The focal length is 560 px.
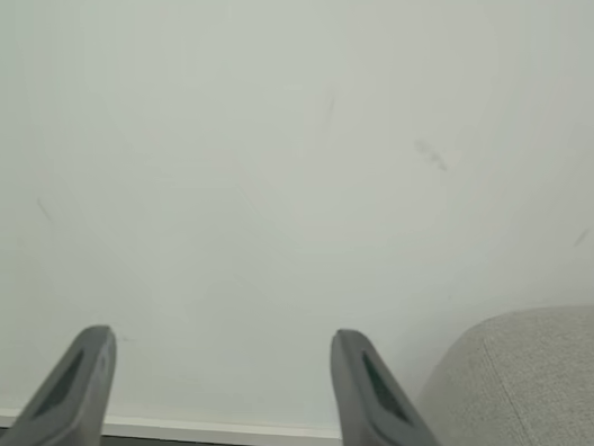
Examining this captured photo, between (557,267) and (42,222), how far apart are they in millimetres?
577

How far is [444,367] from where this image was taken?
1.603ft

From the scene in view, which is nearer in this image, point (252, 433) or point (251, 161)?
point (251, 161)

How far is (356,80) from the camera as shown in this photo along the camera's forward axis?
1.854 feet

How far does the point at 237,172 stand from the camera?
1.963 feet

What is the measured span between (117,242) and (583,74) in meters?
0.499

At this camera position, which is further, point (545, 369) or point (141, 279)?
point (141, 279)

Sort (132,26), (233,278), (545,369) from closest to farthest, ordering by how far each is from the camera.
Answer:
(545,369) < (132,26) < (233,278)

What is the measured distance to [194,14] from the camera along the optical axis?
0.550 meters

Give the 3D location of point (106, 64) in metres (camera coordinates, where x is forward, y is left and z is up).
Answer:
(0.567, 0.194, 0.160)

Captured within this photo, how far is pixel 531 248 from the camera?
614mm

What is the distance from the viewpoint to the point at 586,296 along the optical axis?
24.72 inches

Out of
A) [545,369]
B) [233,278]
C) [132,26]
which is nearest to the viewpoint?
[545,369]

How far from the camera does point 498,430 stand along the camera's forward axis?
14.68 inches

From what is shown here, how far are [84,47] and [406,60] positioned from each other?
12.39 inches

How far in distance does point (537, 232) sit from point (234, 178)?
0.321 meters

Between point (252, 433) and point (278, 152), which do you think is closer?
point (278, 152)

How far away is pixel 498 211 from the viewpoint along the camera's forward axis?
0.602 m

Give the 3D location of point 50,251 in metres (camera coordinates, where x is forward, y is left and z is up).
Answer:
(0.635, 0.296, -0.032)

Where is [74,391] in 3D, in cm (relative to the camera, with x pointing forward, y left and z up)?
(8.5, 3.7, -2.8)

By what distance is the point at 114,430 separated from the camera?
706 millimetres

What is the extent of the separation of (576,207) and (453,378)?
25.2cm

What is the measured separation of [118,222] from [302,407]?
1.075ft
